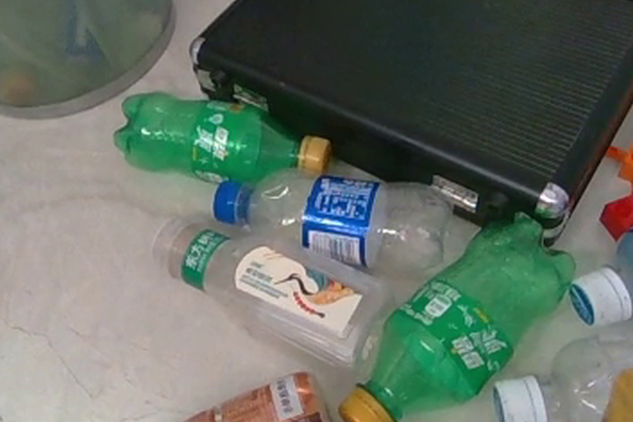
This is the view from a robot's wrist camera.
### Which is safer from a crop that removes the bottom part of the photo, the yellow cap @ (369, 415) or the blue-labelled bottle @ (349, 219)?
the blue-labelled bottle

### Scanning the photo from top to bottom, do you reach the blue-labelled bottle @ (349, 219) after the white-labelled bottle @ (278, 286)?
no

